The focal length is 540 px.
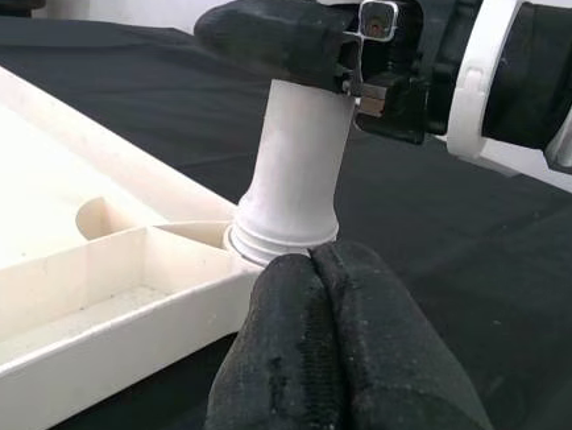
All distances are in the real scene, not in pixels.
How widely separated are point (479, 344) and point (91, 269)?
202mm

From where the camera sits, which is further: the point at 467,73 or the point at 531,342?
the point at 531,342

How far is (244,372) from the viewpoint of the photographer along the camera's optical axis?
6.5 cm

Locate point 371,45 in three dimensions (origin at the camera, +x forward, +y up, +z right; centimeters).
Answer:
(18.2, 5.7, 2.8)

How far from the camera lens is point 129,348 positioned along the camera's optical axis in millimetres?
208

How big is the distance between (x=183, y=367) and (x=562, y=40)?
18.6 cm

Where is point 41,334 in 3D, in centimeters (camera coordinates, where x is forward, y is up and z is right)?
(22.2, -4.9, -10.0)

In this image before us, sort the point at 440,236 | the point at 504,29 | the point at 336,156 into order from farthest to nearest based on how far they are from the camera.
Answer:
the point at 440,236
the point at 336,156
the point at 504,29

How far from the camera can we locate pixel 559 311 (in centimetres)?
34.6

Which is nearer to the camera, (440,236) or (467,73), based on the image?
(467,73)

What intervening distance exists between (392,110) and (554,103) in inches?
2.02

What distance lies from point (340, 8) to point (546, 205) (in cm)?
40.4

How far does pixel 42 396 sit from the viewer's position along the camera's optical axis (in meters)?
0.187

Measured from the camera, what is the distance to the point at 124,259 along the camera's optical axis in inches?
9.74

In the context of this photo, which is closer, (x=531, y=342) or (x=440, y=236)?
(x=531, y=342)

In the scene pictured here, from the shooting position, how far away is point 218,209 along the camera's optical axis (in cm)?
27.8

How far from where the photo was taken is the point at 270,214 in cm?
23.2

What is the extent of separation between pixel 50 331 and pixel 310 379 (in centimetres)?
19.3

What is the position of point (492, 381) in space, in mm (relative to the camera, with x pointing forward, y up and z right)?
(272, -84, 103)

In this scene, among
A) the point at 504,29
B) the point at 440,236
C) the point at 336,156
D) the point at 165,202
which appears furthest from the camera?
the point at 440,236

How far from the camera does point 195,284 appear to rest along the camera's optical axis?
246 mm

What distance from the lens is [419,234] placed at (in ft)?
1.337
